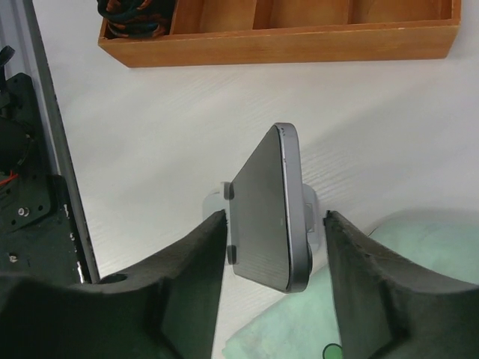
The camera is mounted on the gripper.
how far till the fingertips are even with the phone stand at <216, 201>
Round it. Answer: 4 in
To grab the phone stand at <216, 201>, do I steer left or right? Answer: left
